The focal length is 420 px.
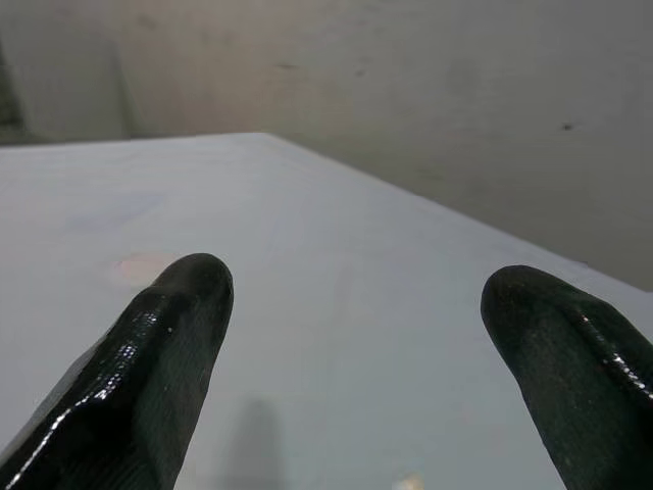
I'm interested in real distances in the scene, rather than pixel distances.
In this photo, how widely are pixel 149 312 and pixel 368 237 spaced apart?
33.8 centimetres

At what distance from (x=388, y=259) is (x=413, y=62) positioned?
0.553 meters

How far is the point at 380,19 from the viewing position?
77.7 centimetres

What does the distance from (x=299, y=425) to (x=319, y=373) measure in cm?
3.7

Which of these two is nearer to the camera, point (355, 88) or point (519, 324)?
point (519, 324)

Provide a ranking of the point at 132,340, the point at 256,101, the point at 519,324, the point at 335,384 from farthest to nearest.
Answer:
the point at 256,101 > the point at 335,384 > the point at 519,324 > the point at 132,340

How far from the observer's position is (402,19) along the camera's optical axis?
767 millimetres

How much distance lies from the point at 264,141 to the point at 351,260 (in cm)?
48.6

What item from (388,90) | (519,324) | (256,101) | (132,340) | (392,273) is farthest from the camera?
(256,101)

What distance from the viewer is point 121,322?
0.066m

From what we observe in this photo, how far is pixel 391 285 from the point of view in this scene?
0.320 metres

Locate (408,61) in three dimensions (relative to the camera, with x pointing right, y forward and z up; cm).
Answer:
(14.6, 77.4, 34.4)

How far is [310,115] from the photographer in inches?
33.43

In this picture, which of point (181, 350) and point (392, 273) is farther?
point (392, 273)

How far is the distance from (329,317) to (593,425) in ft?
0.692

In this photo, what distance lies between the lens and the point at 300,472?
6.69 inches

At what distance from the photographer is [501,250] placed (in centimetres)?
41.2

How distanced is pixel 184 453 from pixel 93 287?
231 mm

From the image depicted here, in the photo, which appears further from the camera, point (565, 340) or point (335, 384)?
point (335, 384)

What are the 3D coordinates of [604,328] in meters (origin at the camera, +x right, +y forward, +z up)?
(0.045, 0.068, -0.014)

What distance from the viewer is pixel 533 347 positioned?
3.24 inches

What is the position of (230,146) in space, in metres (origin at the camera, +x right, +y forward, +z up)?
(-0.182, 0.742, 0.176)

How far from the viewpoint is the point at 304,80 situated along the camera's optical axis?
84.0 centimetres
